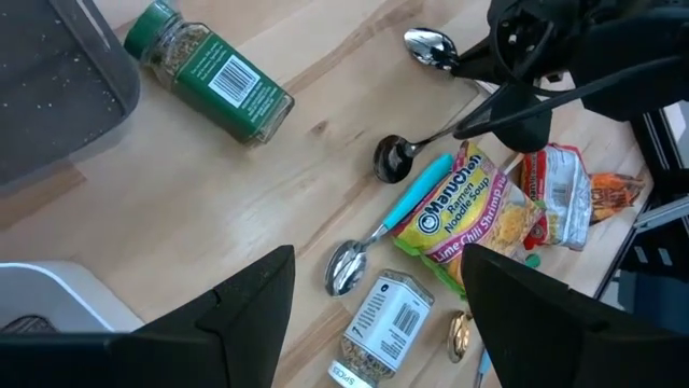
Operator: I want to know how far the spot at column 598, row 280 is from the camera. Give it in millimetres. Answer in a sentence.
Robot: Measured from the camera, the spot at column 598, row 280 is 525 mm away.
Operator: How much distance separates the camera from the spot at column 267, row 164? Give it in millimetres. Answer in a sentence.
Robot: From where the picture was taken, the spot at column 267, row 164 is about 289 mm away.
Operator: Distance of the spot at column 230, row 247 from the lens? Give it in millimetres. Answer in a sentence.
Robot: From the viewpoint of this photo, the spot at column 230, row 247 is 274 mm away.
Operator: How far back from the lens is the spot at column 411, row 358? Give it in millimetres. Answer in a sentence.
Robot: The spot at column 411, row 358 is at a depth of 355 mm.
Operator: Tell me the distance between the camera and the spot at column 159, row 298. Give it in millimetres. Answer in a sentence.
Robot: Relative to the camera, the spot at column 159, row 298 sits at a depth of 251 mm.
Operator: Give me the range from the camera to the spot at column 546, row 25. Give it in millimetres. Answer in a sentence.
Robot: The camera depth at the spot at column 546, row 25 is 261 mm.
